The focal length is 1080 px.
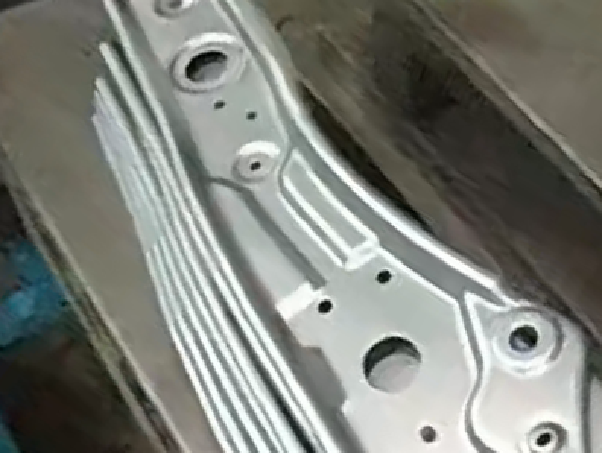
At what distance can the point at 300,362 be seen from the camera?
0.477 metres

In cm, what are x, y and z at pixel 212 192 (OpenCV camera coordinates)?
(-4.4, -1.7, 54.8)

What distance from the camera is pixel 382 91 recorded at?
668mm

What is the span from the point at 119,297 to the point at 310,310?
30.9 centimetres

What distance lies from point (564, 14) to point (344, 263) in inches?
7.07

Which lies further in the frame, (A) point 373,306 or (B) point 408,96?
(B) point 408,96

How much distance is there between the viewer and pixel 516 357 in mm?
445

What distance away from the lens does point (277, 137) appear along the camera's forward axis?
1.855 ft

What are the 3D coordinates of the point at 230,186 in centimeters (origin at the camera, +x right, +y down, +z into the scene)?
(-3.5, -2.0, 55.4)

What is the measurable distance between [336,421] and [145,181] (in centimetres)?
20.9

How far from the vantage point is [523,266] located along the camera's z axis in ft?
2.003

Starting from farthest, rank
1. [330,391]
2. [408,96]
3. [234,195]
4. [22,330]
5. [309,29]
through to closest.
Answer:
[22,330], [309,29], [408,96], [234,195], [330,391]

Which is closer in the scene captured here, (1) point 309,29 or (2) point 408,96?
(2) point 408,96

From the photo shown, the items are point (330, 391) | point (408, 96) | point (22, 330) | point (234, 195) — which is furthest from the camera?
point (22, 330)

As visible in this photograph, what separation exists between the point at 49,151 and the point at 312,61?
20.0 cm

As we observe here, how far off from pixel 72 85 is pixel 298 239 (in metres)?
0.333

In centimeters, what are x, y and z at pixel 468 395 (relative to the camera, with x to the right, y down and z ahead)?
(7.0, 7.0, 44.2)

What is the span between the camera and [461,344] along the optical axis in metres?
0.456

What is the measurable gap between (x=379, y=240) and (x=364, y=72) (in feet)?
0.662

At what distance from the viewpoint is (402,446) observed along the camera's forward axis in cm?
44.2

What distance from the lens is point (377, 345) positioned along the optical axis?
47.4cm

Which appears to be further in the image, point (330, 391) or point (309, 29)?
point (309, 29)

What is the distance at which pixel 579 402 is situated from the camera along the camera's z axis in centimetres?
42.8
